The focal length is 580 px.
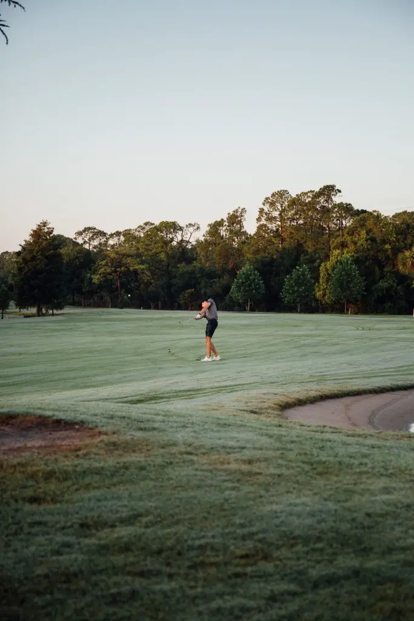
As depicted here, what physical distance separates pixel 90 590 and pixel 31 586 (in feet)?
1.14

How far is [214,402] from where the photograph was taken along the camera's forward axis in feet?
33.4

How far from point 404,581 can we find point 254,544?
95cm

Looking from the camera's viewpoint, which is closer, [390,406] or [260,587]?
[260,587]

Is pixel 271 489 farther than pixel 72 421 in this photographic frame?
No

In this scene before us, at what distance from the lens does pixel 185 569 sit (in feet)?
11.5

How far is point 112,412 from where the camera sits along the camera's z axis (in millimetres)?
7703

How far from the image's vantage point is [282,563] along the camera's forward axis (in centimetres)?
361

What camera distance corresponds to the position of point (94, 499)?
14.7 ft

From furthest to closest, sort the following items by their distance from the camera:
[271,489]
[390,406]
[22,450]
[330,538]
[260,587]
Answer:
[390,406], [22,450], [271,489], [330,538], [260,587]

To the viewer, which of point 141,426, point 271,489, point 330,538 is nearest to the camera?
point 330,538

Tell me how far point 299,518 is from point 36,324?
46.8 meters

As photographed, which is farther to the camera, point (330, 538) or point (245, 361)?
point (245, 361)

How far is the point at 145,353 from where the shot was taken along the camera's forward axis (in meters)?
22.3

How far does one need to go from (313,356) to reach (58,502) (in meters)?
16.3

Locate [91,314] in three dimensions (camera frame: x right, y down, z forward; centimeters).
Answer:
(-1393, 48, 7025)

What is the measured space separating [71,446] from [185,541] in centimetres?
233

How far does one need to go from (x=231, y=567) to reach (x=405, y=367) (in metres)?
14.1

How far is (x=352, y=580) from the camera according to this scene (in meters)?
3.42

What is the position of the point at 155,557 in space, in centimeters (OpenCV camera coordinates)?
(-32, 155, 365)

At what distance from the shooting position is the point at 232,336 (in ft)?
100

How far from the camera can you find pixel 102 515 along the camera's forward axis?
166 inches

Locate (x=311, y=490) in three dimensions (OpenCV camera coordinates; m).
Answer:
(0.87, 1.49, 4.81)
